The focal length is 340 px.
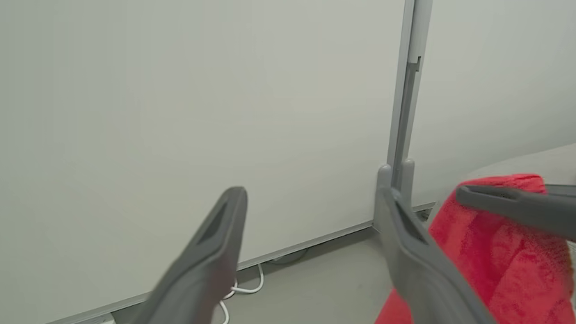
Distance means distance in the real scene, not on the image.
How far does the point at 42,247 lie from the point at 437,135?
0.88 metres

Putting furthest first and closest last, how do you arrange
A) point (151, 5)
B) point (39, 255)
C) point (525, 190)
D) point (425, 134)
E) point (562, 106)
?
point (562, 106)
point (425, 134)
point (39, 255)
point (151, 5)
point (525, 190)

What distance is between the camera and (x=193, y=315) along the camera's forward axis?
0.226ft

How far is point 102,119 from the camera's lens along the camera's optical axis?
555mm

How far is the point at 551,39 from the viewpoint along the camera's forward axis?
87.7 cm

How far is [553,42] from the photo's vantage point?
881 millimetres

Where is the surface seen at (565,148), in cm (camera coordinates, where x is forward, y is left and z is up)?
(64.2, -57.3, 2.9)

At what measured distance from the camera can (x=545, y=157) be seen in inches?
22.96

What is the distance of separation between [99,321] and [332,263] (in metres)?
0.52

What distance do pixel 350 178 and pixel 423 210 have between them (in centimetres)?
30.5

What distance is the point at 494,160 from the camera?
3.264 feet

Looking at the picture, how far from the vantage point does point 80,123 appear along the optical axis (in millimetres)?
546

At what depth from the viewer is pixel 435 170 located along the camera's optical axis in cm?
91.9

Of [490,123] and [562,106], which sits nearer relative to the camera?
[490,123]

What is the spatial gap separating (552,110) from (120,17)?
3.909 ft

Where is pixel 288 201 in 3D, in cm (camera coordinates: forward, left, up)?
(75.8, -0.3, -8.9)

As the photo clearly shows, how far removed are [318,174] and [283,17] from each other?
0.33m

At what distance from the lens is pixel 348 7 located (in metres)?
0.64

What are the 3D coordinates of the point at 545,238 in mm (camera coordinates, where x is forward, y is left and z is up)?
(138, -114, -34)

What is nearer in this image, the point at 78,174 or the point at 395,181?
the point at 78,174

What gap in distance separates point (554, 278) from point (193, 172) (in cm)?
58.9

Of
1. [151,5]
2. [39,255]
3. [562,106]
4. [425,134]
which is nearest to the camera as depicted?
[151,5]

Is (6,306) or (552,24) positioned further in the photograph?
(552,24)
